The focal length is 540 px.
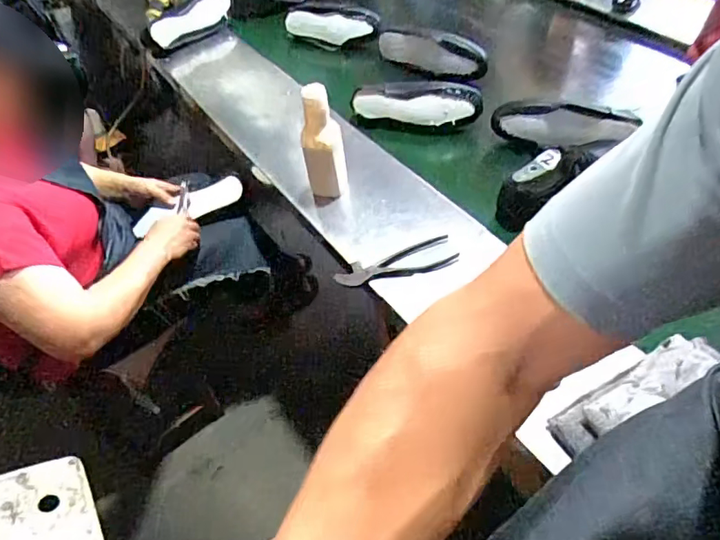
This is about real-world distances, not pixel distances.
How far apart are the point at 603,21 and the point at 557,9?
13.1cm

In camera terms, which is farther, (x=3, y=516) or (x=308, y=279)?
(x=308, y=279)

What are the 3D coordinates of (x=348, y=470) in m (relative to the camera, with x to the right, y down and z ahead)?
(-0.006, 0.098, 0.263)

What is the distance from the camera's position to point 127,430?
1223 millimetres

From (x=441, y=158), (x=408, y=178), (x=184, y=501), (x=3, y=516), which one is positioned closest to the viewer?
(x=3, y=516)

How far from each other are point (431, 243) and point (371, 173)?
234 millimetres

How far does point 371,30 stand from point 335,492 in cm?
135.3

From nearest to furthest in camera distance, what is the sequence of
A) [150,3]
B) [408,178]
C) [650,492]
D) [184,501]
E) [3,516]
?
[650,492], [3,516], [408,178], [184,501], [150,3]

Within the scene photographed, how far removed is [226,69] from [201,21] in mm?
149

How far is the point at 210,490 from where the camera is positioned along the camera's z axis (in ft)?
4.407

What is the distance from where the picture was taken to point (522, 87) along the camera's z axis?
4.960 feet

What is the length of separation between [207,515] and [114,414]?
1.179 feet

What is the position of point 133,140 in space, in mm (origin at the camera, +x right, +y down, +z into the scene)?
(-908, -520, 2144)

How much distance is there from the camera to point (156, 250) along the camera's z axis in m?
1.049

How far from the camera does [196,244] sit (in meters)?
1.125

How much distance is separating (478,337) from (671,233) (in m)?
0.101

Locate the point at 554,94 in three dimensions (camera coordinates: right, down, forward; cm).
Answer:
(55.4, -49.9, 154.0)

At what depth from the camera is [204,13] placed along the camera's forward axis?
1.428 m

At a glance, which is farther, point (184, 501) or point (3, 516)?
point (184, 501)

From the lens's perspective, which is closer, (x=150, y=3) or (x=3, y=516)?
(x=3, y=516)

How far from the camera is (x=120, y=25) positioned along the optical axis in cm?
158.1

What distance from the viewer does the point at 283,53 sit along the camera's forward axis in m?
1.408

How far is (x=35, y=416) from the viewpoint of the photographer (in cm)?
111.4
